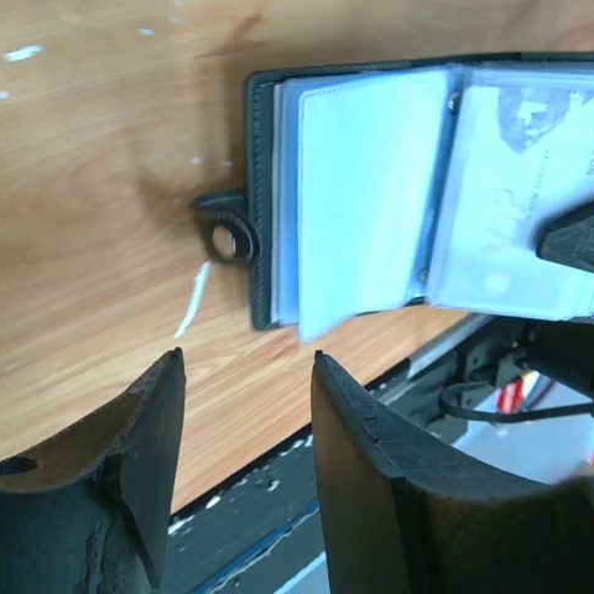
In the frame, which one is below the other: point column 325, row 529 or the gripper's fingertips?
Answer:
point column 325, row 529
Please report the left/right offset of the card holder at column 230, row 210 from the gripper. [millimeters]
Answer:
7 millimetres left
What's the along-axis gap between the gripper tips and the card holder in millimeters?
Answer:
about 64 millimetres
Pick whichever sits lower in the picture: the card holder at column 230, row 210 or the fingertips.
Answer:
the fingertips
